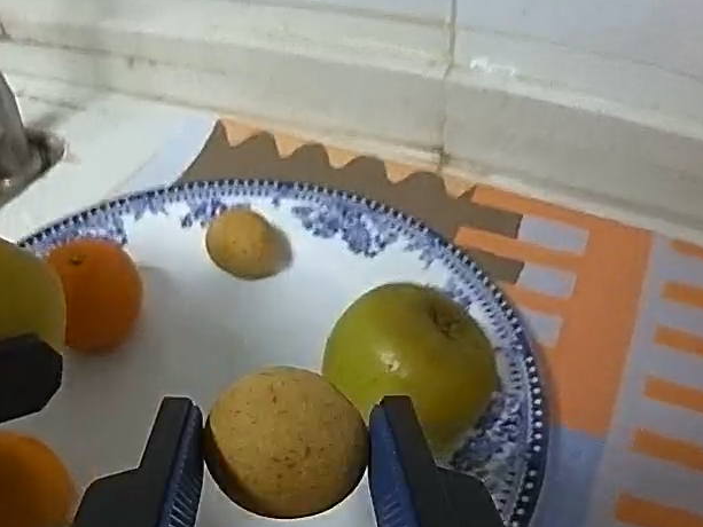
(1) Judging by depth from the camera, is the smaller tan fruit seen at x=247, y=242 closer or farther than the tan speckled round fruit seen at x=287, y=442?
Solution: farther
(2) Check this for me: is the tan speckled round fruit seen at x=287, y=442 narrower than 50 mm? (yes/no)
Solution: Yes.
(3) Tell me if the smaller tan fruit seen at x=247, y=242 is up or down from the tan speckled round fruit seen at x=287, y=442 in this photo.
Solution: up
